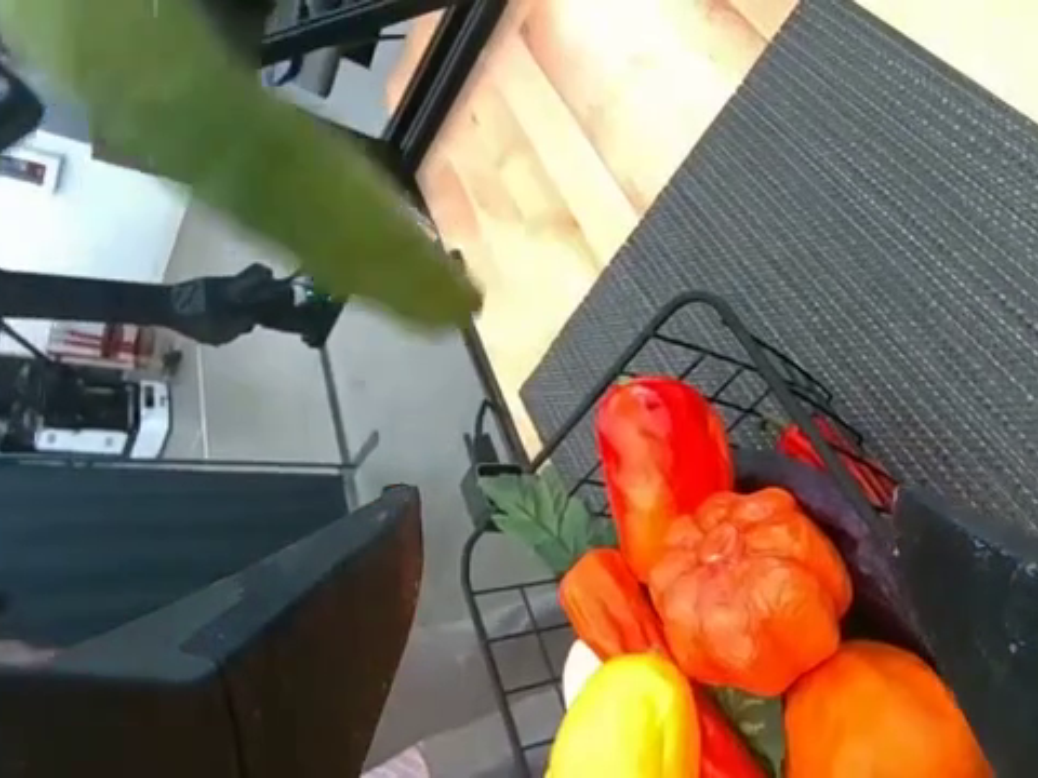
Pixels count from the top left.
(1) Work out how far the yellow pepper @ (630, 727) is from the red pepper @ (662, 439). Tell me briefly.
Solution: 11.4 cm or so.
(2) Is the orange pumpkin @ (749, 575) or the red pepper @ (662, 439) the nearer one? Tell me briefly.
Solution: The orange pumpkin is closer to the camera.
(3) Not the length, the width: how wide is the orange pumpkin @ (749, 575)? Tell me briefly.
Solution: The orange pumpkin @ (749, 575): about 7.1 cm.
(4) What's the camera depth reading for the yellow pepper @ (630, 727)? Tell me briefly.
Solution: I'd estimate 25.2 cm.
